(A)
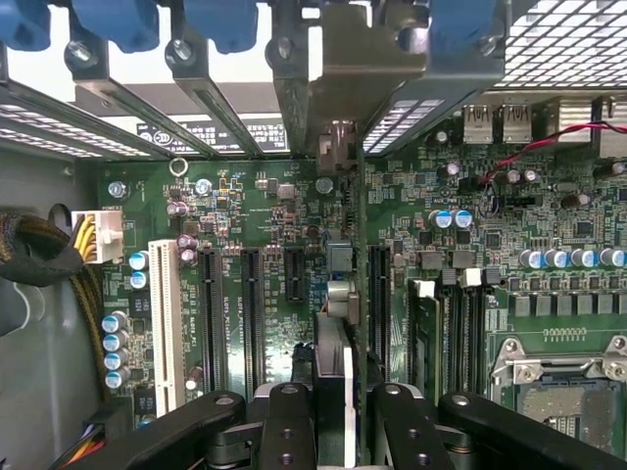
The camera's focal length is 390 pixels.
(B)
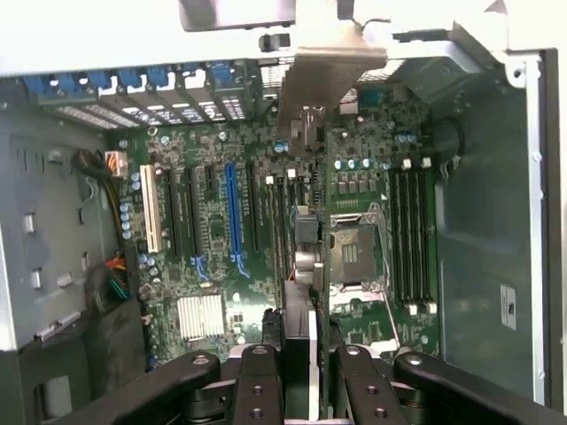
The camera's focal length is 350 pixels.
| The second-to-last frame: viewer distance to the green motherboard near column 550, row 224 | 190 millimetres |
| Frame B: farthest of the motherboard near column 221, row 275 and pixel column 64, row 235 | the motherboard near column 221, row 275 |
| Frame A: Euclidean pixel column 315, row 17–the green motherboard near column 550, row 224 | 168 millimetres |
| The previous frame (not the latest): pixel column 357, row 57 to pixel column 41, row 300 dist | 147 millimetres |
